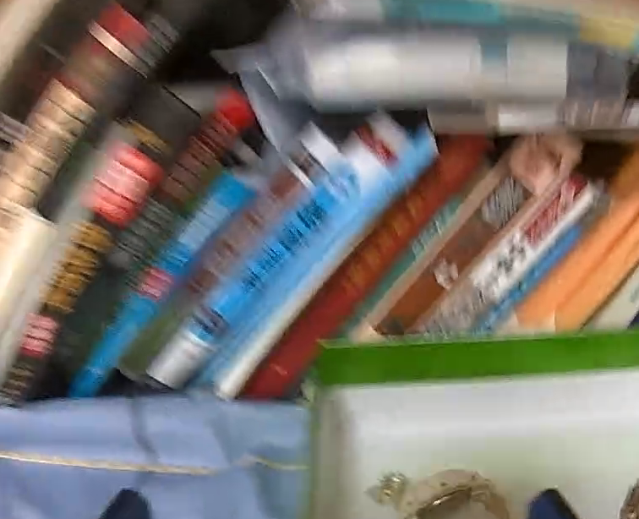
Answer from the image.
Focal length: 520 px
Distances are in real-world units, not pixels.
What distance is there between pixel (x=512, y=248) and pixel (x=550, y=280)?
0.046 m

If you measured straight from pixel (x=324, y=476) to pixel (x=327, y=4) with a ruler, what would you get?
0.253 m

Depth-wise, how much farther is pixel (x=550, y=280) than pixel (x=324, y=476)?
0.046 m

